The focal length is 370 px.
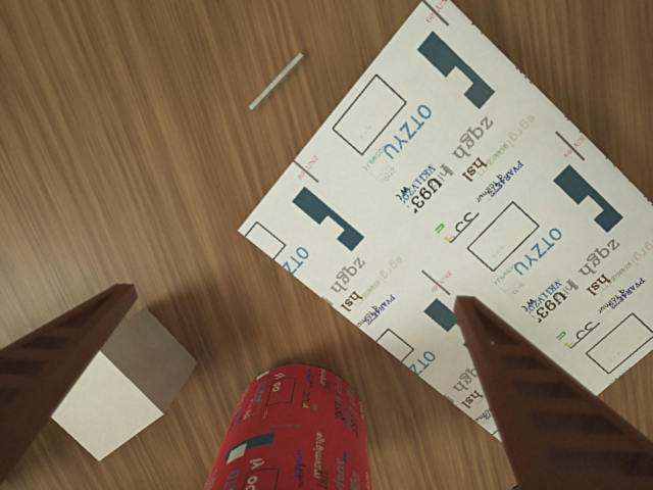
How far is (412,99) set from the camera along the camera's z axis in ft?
0.519

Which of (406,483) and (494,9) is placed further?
(406,483)

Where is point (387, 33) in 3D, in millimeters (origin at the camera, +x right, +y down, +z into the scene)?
(27, -96, 168)

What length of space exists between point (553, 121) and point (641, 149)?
56mm

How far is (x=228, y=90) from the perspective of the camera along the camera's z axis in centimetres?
17.5

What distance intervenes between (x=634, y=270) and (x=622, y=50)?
10.0cm

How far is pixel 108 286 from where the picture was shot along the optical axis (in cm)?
20.0

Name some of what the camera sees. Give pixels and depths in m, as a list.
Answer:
- cube (126, 385): 0.165 m
- book (464, 215): 0.170 m

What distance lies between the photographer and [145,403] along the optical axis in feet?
0.549

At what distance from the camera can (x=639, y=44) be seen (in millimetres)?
166

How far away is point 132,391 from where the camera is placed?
0.166m

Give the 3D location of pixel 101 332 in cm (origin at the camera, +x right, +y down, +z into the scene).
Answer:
(-4.6, 1.8, 7.6)

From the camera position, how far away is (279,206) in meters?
0.171

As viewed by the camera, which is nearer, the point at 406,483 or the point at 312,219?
the point at 312,219

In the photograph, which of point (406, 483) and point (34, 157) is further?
point (406, 483)

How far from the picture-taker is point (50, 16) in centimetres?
17.0

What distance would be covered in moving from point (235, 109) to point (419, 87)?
8.6 centimetres

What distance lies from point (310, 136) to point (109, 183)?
10.4 cm
